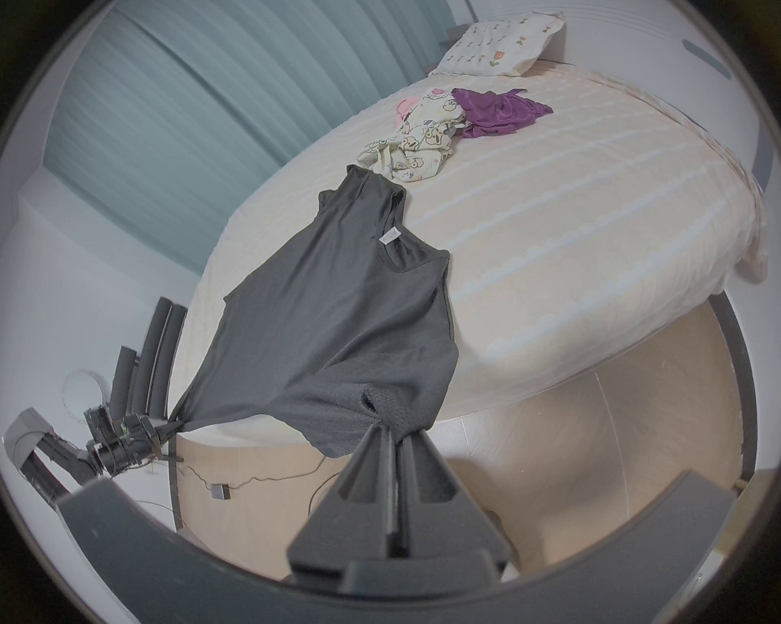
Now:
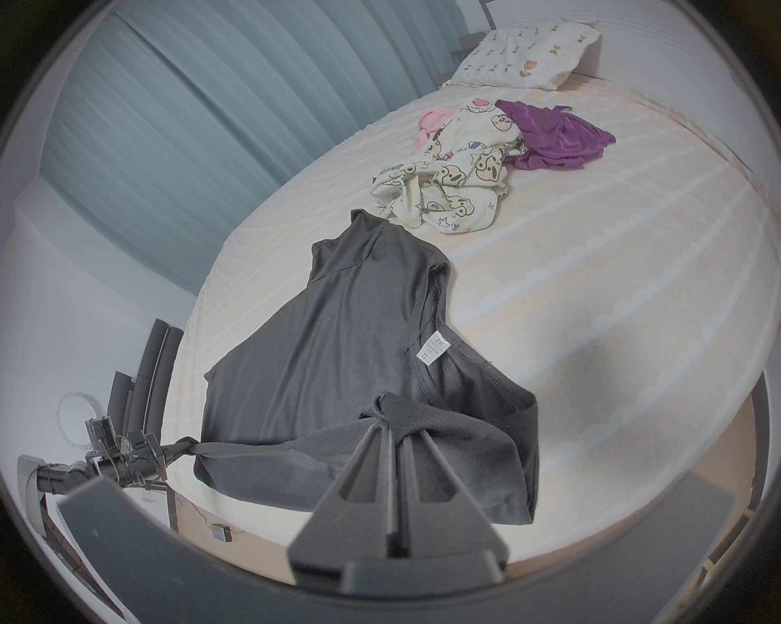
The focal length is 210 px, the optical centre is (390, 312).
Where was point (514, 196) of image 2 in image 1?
[457, 155]
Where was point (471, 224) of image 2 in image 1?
[422, 173]
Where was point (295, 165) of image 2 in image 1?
[294, 147]
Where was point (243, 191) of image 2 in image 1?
[246, 172]
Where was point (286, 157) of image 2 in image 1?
[286, 141]
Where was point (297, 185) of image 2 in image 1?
[298, 163]
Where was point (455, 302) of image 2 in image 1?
[407, 217]
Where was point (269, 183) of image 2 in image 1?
[269, 165]
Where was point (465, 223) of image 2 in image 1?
[417, 172]
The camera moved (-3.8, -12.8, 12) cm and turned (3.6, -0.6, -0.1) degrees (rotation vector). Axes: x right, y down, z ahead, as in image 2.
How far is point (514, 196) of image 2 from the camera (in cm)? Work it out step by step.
Same point in image 1: (457, 155)
Lens distortion: too large to triangulate
Depth ≈ 25.1 cm
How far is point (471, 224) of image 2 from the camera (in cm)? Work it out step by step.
Same point in image 1: (422, 173)
Lens distortion: too large to triangulate
Depth ≈ 24.5 cm
